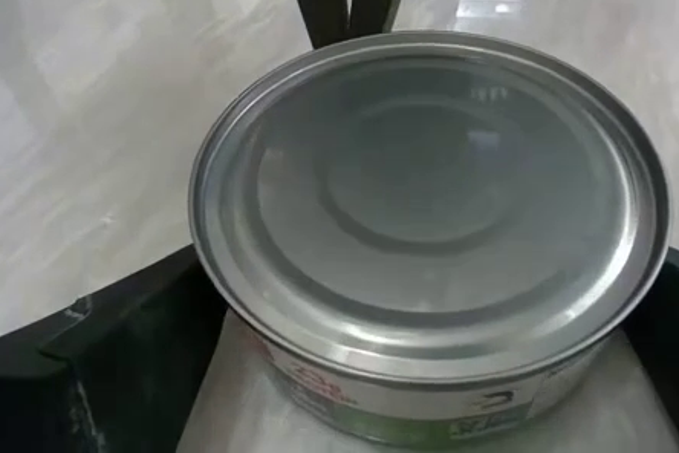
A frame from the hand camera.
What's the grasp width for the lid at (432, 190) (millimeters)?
It's about 84 mm across.
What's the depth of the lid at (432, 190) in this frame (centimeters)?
Its depth is about 9.6 cm.
